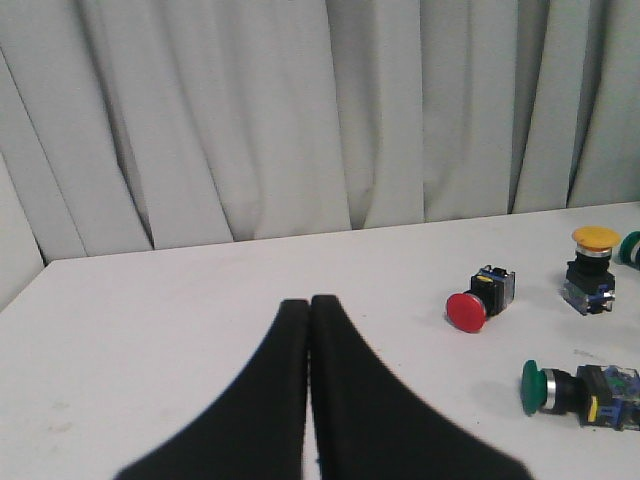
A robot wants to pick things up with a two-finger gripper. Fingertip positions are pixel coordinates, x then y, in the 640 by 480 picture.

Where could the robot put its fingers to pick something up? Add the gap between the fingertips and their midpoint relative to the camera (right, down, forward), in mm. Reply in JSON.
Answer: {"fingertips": [[437, 311], [494, 335]], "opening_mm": 63, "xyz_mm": [142, 104, 486]}

